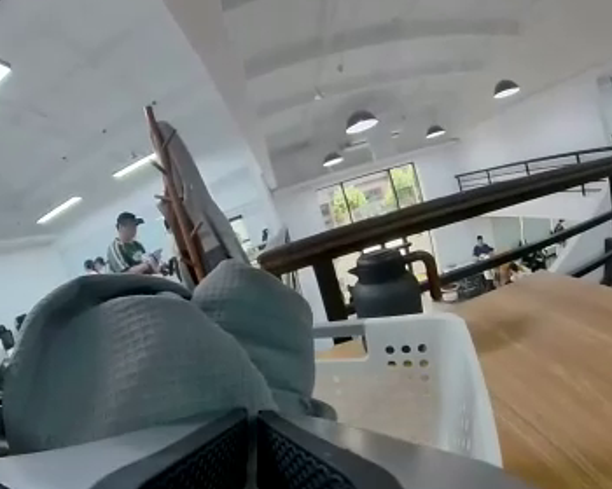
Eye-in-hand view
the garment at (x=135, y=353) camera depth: 0.3 feet.
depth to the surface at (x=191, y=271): 3.2 feet.
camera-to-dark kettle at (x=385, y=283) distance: 1.6 feet.
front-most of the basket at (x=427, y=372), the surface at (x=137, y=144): The basket at (x=427, y=372).
